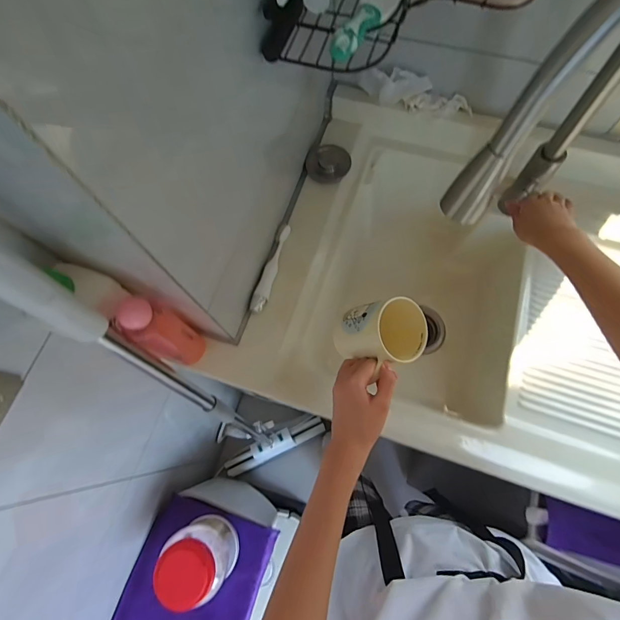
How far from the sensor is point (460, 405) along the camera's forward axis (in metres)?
0.701

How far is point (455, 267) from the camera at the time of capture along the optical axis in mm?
811

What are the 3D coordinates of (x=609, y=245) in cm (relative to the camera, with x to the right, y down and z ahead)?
(52.6, -11.4, 63.1)

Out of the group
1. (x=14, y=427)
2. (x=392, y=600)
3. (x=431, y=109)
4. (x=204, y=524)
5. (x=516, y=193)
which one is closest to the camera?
(x=392, y=600)

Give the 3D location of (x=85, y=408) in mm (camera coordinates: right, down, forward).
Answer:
(-352, 154, 562)

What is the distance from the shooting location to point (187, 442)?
110.2 cm

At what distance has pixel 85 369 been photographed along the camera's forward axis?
1.756ft

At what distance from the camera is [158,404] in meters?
0.785

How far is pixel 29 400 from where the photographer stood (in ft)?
1.457

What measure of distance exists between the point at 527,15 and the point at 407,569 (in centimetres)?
75.5

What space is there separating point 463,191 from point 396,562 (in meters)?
0.438

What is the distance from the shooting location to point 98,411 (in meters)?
0.593

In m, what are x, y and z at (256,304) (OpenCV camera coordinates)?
(-0.087, -0.009, 0.588)

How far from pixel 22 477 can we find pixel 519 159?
3.050 feet

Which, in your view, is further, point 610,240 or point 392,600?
point 610,240

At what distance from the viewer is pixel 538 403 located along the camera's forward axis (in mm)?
558

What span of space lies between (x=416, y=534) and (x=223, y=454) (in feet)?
3.577

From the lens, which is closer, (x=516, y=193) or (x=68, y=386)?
(x=68, y=386)

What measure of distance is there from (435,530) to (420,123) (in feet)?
2.209

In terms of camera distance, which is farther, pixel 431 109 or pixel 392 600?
pixel 431 109

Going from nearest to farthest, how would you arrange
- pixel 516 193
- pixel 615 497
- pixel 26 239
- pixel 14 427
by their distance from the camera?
pixel 26 239
pixel 14 427
pixel 615 497
pixel 516 193

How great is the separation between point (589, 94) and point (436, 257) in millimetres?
402

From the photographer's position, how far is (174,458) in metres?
1.028
